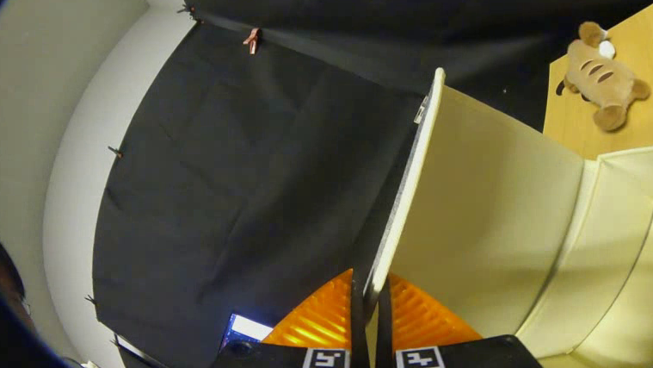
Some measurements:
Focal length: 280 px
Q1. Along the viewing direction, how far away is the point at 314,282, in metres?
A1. About 0.825 metres

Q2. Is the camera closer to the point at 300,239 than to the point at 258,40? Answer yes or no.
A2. Yes

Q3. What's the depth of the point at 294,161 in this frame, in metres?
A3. About 0.886 metres

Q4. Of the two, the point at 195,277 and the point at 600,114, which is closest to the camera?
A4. The point at 600,114

